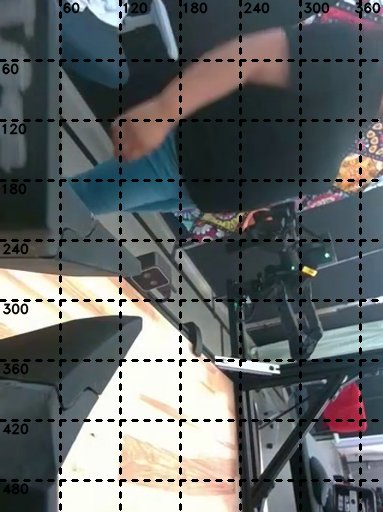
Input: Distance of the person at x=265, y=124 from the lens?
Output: 757 mm.
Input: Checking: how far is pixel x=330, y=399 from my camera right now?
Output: 689 mm.
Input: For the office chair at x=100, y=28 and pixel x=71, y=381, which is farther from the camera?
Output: The office chair at x=100, y=28.
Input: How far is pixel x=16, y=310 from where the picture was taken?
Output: 297 mm.
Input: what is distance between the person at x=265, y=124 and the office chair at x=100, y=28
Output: 853 mm.
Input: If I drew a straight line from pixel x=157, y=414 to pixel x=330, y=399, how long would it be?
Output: 410 mm.
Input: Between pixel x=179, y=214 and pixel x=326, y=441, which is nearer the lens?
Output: Pixel x=179, y=214.
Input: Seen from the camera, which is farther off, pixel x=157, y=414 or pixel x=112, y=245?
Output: Pixel x=157, y=414.
